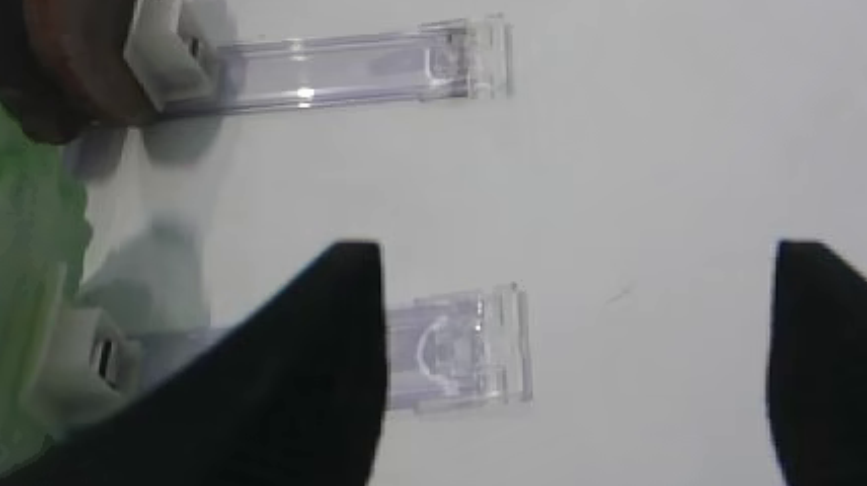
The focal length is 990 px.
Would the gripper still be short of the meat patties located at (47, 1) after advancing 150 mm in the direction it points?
Yep

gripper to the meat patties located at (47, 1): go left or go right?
Left, that's it.

